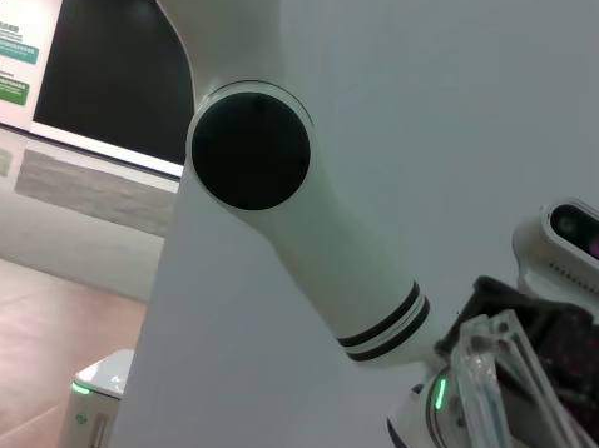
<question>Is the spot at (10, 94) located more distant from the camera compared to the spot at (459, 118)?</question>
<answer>Yes.</answer>
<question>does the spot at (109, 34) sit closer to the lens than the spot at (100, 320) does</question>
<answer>No.</answer>
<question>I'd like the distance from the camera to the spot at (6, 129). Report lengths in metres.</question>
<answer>4.30 m.</answer>
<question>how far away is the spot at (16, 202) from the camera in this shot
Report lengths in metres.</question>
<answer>3.74 m.</answer>
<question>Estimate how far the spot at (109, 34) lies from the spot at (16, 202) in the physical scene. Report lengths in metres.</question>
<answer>0.94 m.</answer>
